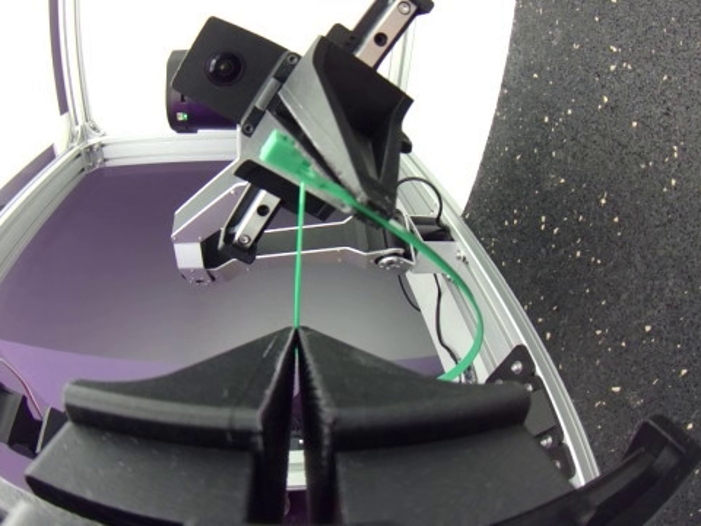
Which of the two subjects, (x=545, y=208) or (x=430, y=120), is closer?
(x=545, y=208)

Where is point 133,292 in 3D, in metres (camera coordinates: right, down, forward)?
(-1.018, 0.156, 1.330)

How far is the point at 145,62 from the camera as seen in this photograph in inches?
20.77

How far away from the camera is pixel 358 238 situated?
432mm

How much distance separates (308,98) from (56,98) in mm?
781

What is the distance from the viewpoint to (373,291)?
159.5 centimetres

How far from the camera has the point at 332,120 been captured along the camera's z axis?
0.283ft

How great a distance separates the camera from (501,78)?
0.35 m

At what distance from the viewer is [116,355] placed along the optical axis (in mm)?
1161

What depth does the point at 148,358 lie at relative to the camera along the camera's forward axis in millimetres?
1201

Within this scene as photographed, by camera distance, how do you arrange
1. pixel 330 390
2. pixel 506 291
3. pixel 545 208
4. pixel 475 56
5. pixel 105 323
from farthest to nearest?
pixel 105 323 → pixel 475 56 → pixel 506 291 → pixel 545 208 → pixel 330 390

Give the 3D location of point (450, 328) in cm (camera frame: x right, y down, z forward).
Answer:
(16.9, 10.8, 53.1)

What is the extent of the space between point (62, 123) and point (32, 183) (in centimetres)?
19.9

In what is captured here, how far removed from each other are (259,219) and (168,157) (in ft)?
2.22

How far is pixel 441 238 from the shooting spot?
1.492ft

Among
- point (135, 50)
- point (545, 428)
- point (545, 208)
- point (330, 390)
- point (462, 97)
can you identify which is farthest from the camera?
point (135, 50)

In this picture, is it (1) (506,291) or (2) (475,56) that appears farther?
(2) (475,56)

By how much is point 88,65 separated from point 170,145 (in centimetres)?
30.6

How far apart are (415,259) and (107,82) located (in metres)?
0.76

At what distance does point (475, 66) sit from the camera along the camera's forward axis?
40.6 cm

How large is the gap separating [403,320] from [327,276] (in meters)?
0.42

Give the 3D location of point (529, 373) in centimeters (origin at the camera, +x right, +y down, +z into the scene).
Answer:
(18.7, 11.3, 29.3)
